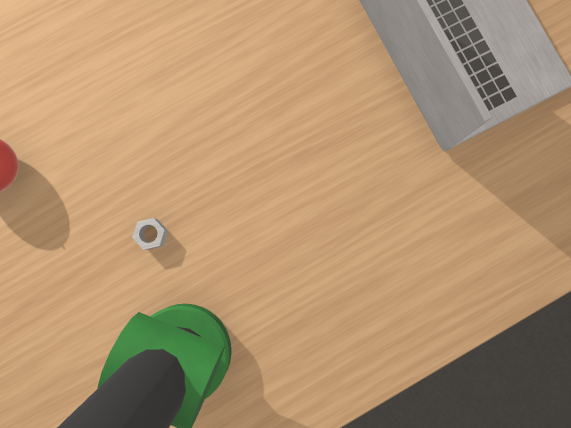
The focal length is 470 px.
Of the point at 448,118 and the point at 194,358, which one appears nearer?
the point at 194,358

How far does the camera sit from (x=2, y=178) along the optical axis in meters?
0.60

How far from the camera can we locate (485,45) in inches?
25.71

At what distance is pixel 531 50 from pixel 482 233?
0.27 meters

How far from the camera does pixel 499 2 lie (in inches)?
25.98

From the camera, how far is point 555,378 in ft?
4.46

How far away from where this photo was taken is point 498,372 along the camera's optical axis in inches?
53.56

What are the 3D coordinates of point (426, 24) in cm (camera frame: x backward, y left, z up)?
(-47.6, -14.5, 19.4)

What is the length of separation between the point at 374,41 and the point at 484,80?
0.534 ft

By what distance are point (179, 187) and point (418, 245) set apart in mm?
341

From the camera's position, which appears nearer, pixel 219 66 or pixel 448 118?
pixel 448 118

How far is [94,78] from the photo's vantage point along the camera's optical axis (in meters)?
0.66

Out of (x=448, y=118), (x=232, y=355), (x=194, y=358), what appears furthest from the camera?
(x=232, y=355)

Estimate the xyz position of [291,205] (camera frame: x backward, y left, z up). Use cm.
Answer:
(-64.7, -0.8, 1.2)

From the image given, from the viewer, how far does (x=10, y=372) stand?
62.7cm

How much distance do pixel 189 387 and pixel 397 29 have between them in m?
0.48

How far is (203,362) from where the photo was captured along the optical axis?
492 mm
